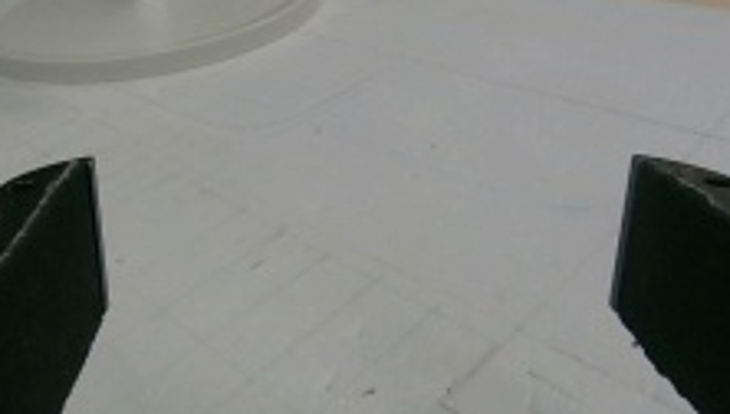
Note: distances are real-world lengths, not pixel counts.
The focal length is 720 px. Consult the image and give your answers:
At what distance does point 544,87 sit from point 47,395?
25.8cm

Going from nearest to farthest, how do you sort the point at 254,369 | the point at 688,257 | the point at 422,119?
the point at 688,257 → the point at 254,369 → the point at 422,119

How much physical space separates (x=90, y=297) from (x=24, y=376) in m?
0.026

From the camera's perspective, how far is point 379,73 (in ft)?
1.071

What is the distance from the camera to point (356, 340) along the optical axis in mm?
186

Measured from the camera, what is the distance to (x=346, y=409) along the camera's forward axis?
167 millimetres

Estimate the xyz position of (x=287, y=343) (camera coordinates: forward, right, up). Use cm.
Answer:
(18.6, -2.1, -3.5)

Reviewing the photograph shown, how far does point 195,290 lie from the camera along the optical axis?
205 millimetres

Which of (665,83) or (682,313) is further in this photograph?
(665,83)

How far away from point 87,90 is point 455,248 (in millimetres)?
212

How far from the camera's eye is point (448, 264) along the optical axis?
0.688 feet

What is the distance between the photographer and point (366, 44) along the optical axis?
0.359 meters

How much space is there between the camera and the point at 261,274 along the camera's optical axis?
210mm

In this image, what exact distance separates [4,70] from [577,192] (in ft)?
0.946

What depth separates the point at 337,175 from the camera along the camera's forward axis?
25.4 cm

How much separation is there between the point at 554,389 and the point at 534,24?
0.239 metres

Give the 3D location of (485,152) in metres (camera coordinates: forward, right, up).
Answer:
(0.262, 0.042, 0.020)

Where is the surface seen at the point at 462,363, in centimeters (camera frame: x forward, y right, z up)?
(17.8, 2.3, -3.7)

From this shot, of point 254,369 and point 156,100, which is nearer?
point 254,369

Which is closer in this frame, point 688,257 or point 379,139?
point 688,257

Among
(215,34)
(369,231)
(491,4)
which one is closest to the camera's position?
(369,231)

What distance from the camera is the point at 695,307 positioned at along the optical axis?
3.60 inches

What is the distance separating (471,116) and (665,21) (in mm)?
136
